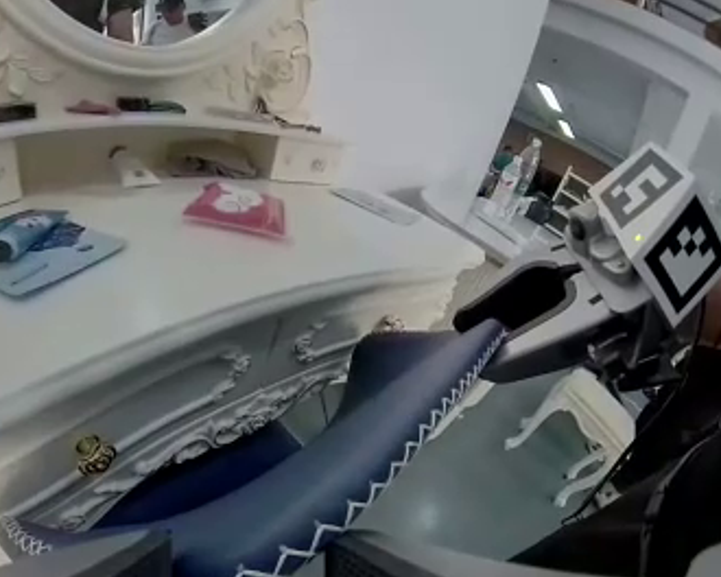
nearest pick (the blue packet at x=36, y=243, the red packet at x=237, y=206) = blue packet
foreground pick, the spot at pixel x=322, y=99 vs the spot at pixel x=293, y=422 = spot at pixel x=322, y=99
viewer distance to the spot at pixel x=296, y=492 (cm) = 8.5
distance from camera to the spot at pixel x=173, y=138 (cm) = 46.8
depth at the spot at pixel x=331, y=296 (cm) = 32.3
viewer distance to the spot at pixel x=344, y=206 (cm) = 56.8
